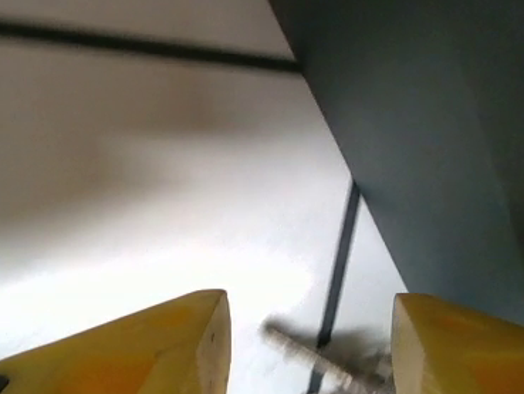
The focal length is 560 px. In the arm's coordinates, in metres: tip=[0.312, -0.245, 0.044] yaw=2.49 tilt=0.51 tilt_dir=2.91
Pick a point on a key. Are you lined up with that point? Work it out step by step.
Key: at (359, 393)
Spot straight below the gripper: (238, 235)
Error right in the image ≈ 0.032 m
Error up in the image ≈ -0.054 m
Image right, in the arm's axes = (cos(yaw), sin(yaw)) = (cos(2.49), sin(2.49)) = (-0.795, 0.606)
Image up, in the arm's axes = (-sin(yaw), cos(yaw)) = (-0.606, -0.795)
Move = error right × image right + error up × image up = 0.032 × (-0.795, 0.606) + (-0.054) × (-0.606, -0.795) = (0.007, 0.062) m
Target = tip + move = (0.312, -0.245) + (0.007, 0.062) = (0.319, -0.183) m
Distance to move = √(0.007² + 0.062²) = 0.062 m
Lined up (within 0.02 m)? 0.062 ≥ 0.02, so no
